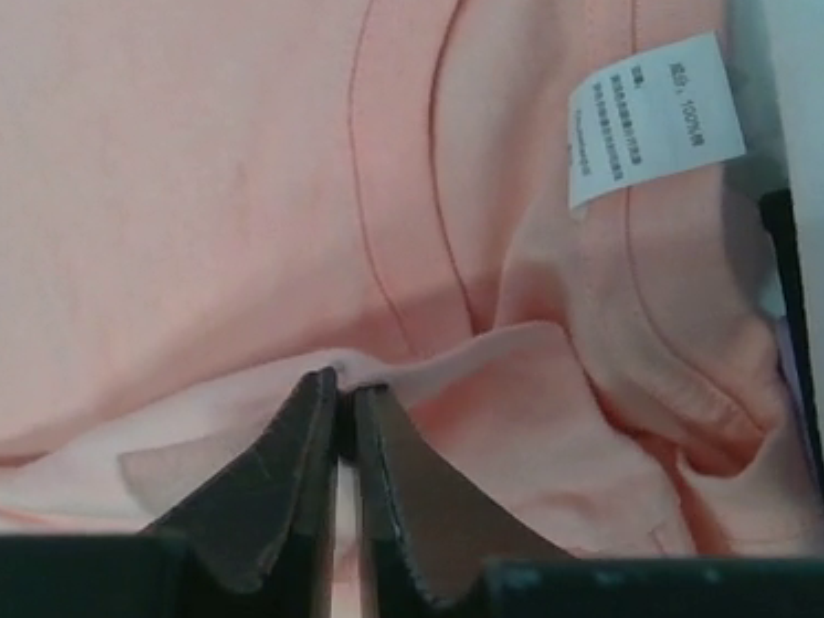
width of the white label in scene = 32 mm.
the white label distance from viewpoint = 165 mm.
the pink cloth seen at column 80, row 87 → the white label seen at column 655, row 115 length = 157 mm.
